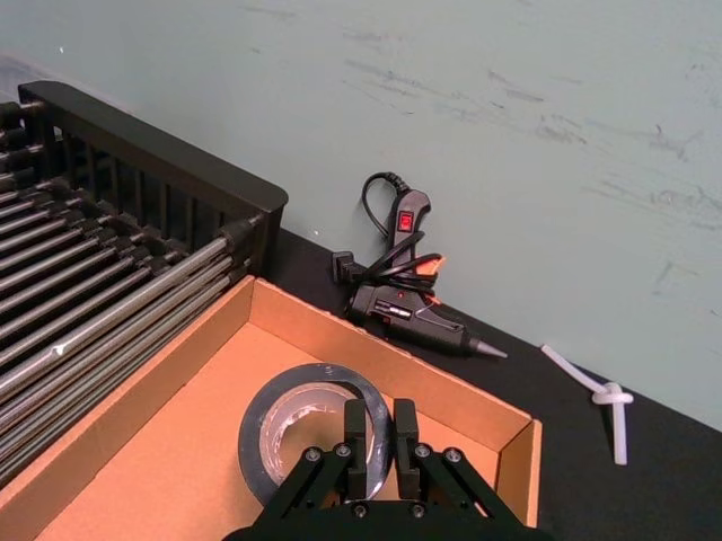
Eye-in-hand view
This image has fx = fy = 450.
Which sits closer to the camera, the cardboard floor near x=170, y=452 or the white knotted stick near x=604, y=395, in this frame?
the cardboard floor
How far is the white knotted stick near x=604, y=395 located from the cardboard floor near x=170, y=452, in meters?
0.295m
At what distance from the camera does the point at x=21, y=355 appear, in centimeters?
23.8cm
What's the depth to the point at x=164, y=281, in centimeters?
21.4cm
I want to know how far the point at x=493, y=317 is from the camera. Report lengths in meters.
0.375m
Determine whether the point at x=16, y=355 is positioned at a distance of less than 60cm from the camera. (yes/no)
yes
